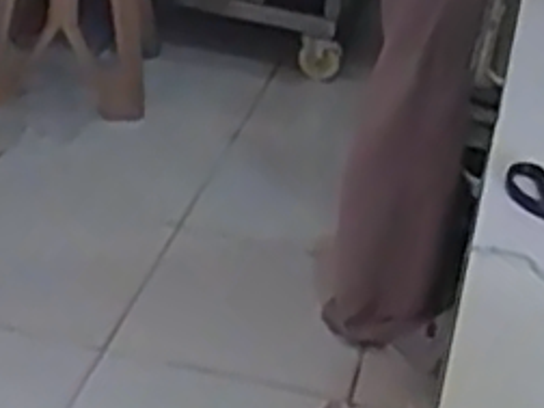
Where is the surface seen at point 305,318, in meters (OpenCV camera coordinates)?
(0.063, 0.210, 2.265)

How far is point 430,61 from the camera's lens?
6.122 feet

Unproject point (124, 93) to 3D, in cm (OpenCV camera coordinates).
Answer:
(-31.9, -24.1, 279.1)

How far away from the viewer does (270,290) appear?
2367mm

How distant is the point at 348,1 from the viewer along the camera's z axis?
289.8cm

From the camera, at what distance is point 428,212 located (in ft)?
6.934

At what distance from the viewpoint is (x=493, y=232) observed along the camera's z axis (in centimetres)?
87.2

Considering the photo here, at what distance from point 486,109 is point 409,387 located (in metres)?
0.705

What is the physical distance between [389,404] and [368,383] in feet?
0.218

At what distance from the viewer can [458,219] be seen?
6.580ft

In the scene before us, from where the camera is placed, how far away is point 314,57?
2.919 meters

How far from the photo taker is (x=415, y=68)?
1909 mm

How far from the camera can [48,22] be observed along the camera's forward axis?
2693mm

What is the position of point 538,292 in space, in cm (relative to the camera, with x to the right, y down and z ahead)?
(17.8, 5.9, 80.6)
